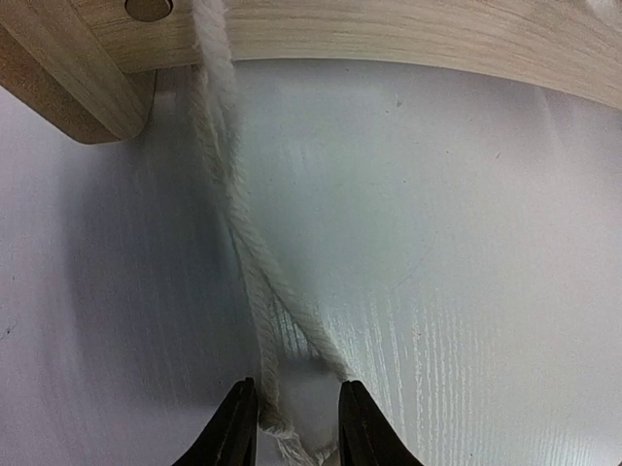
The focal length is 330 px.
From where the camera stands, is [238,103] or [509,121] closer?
[238,103]

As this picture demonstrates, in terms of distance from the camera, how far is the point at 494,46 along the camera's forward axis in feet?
0.25

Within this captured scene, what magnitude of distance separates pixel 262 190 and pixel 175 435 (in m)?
0.09

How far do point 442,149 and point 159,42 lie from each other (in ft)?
0.36

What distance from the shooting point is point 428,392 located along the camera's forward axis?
0.359 ft

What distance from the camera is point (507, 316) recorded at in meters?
0.12

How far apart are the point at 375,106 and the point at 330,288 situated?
7.0cm

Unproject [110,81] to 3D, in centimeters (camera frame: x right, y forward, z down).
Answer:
(-4.8, 6.8, -3.7)

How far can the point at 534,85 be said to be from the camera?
0.478 ft

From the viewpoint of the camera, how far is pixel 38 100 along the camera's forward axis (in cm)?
5.0

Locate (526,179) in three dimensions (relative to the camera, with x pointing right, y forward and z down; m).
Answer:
(0.108, 0.133, -0.023)

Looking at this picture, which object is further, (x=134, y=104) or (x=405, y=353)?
(x=405, y=353)

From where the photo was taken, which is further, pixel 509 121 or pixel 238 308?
pixel 509 121

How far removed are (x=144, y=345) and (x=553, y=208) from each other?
190mm

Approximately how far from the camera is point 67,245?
91 mm

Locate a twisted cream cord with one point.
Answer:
[222, 184]

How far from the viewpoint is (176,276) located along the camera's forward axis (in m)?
0.10

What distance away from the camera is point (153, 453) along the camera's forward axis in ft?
0.29
